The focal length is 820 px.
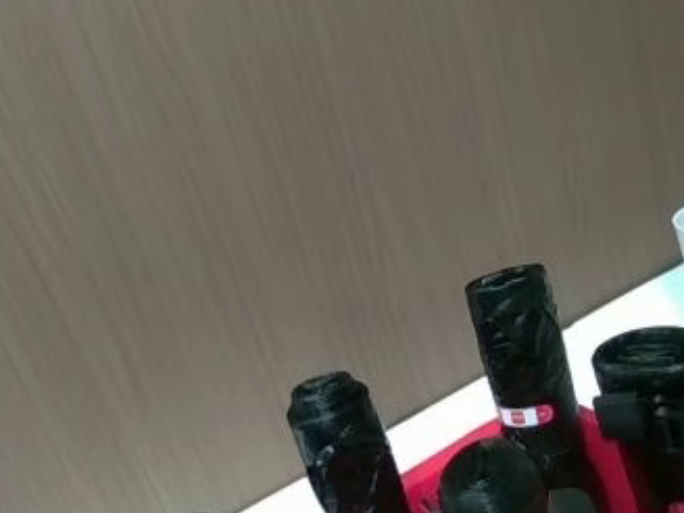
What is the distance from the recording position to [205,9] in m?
0.53

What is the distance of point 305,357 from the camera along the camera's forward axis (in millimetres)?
606

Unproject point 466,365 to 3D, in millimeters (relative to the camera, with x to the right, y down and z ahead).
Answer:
(102, 90, 673)

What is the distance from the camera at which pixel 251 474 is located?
603 mm

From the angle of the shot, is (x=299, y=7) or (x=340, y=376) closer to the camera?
(x=340, y=376)

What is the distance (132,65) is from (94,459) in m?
0.26

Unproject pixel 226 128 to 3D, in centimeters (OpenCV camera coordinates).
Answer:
(-7.7, -8.5, 54.8)

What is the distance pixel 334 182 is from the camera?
0.59 metres

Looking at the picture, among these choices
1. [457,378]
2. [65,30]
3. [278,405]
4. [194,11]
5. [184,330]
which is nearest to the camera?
[65,30]

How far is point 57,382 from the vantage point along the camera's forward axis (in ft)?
1.73

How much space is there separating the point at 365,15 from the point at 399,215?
14.7 cm

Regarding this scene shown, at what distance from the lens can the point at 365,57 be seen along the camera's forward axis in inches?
23.00

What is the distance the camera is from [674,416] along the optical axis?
1.065 feet

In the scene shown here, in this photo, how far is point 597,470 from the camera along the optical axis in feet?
1.51

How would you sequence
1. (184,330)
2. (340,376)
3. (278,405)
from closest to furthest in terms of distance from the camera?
1. (340,376)
2. (184,330)
3. (278,405)

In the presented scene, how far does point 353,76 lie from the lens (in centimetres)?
58.3

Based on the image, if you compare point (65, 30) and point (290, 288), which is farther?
point (290, 288)

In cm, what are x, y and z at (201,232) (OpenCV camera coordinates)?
(-9.4, -1.6, 55.4)

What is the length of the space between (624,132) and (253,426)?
1.301 feet

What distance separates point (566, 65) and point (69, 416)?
45.9 cm

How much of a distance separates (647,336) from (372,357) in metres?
0.31

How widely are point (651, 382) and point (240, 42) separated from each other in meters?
0.34

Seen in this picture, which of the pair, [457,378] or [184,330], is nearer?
[184,330]
